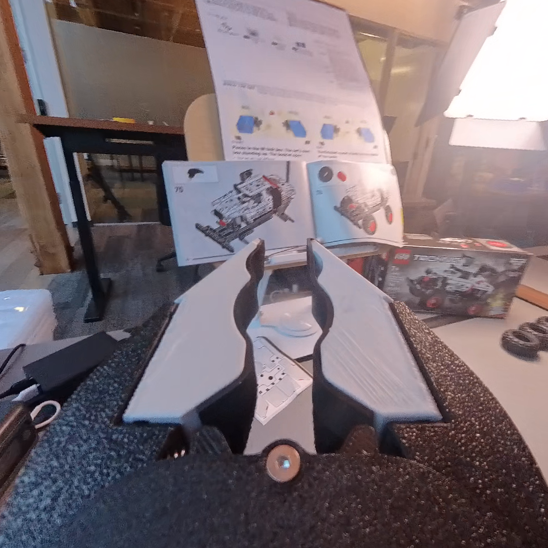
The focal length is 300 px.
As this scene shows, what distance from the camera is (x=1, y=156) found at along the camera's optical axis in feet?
16.089

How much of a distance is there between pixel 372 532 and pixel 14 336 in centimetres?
116.0

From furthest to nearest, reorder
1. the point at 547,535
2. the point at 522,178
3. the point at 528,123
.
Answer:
the point at 522,178, the point at 528,123, the point at 547,535

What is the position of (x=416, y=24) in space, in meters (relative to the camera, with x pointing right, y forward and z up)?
(1.804, 3.612, 3.100)

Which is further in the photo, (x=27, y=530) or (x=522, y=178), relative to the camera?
(x=522, y=178)

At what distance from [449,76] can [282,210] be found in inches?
15.66

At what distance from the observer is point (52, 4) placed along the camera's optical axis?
2730 millimetres

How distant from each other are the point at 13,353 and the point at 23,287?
208.1 cm

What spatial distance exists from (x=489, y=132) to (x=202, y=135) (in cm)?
58.6

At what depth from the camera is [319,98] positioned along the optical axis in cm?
46.0

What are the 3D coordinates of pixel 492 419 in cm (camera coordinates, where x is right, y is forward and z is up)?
(4.7, 6.0, -3.1)

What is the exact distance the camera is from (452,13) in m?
3.725

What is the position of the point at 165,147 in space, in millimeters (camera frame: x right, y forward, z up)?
(-527, 1524, 626)

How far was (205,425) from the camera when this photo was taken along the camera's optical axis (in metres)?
0.064

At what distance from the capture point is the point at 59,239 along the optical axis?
2.186m

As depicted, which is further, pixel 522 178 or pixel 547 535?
pixel 522 178

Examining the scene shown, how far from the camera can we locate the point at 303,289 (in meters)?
0.887

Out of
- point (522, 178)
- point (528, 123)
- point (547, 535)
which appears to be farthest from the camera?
point (522, 178)

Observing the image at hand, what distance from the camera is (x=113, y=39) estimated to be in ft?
9.623

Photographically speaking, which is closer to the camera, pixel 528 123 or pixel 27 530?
pixel 27 530

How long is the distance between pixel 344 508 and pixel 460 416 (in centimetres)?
3.4

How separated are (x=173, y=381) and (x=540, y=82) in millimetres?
755

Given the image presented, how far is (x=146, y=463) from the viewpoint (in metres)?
0.057
